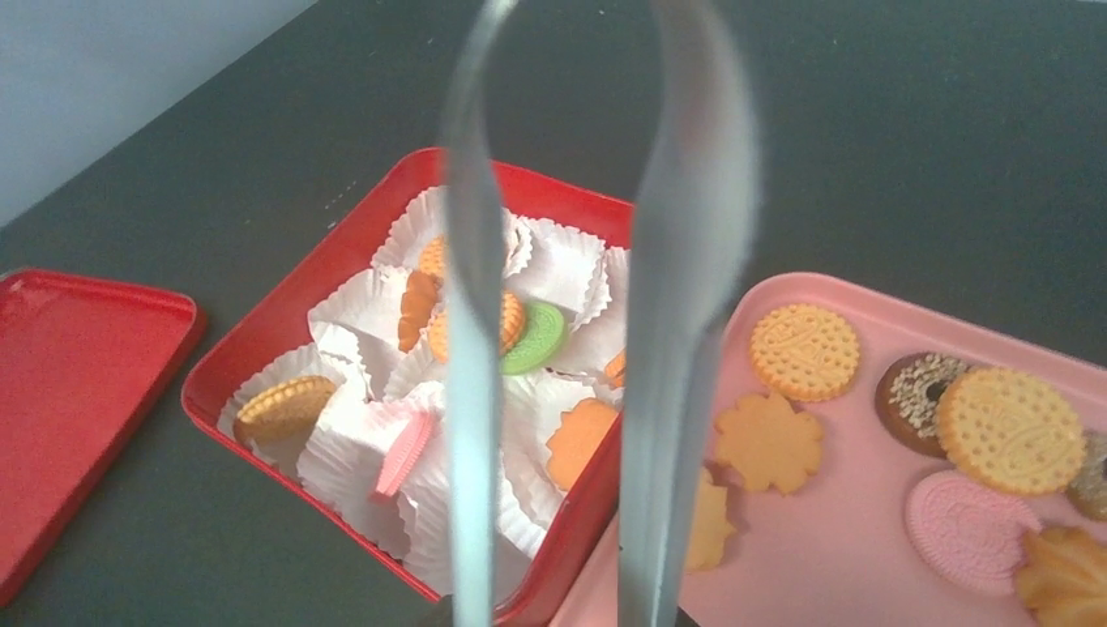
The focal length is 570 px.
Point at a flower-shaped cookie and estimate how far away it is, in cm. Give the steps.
Pixel: (770, 436)
Edges: (717, 443), (820, 443)
Span in pixels = 820 - 717 = 103 px
Real span ≈ 4.0 cm
Distance = focal length · real span / span in pixels = 570 · 4.0 / 103 = 22.1 cm
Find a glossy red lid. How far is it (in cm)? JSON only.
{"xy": [98, 336], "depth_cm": 35.5}
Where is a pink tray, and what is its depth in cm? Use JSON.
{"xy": [824, 567], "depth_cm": 21.1}
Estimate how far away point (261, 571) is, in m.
0.250
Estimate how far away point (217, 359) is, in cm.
25.6
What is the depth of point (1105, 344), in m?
0.244
